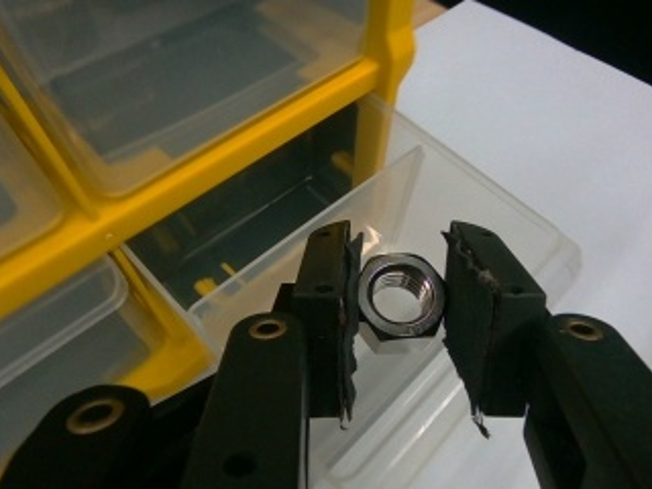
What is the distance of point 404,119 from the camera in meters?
0.188

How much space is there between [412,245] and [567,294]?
0.108m

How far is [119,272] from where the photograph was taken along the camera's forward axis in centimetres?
14.7

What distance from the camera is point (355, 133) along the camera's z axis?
0.214m

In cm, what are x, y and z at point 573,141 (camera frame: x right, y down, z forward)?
(19.5, -8.1, 33.3)

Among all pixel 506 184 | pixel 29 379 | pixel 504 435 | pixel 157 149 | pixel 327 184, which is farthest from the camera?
pixel 506 184

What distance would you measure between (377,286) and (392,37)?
0.120 metres

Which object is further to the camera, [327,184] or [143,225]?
[327,184]

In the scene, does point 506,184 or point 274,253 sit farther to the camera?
point 506,184

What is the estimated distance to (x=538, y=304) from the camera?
0.064 m

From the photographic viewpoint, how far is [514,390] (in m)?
0.069

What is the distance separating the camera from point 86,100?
120 millimetres

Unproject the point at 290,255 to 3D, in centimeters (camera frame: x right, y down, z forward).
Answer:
(-1.3, 0.4, 16.4)

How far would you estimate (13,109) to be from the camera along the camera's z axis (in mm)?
104

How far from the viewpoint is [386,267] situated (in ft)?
0.301

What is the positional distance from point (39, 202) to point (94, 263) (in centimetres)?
2.5

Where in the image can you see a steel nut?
[398,298]

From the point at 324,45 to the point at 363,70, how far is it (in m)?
0.020
